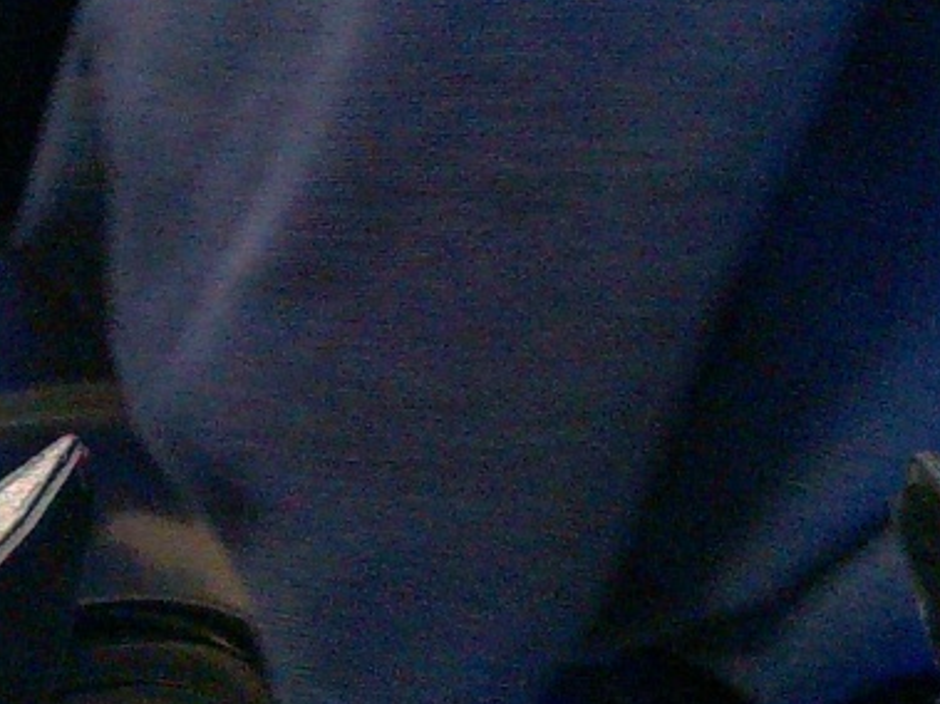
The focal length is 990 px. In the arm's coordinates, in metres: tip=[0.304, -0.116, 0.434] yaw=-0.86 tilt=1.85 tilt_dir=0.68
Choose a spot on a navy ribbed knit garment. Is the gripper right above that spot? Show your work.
Navy ribbed knit garment: at (589, 182)
Spot straight below the gripper: (491, 474)
Offset right in the image ≈ 0.011 m
Offset up in the image ≈ -0.003 m
Image right, in the arm's axes = (cos(yaw), sin(yaw)) = (cos(-0.86), sin(-0.86)) = (0.652, -0.758)
Image up, in the arm's axes = (-sin(yaw), cos(yaw)) = (0.758, 0.652)
Move = offset right × image right + offset up × image up = 0.011 × (0.652, -0.758) + (-0.003) × (0.758, 0.652) = (0.005, -0.010) m
Target = tip + move = (0.304, -0.116) + (0.005, -0.010) = (0.309, -0.126) m
Length of the move = √(0.005² + (-0.010)²) = 0.011 m
Lined up (within 0.02 m)? 0.011 < 0.02, so yes
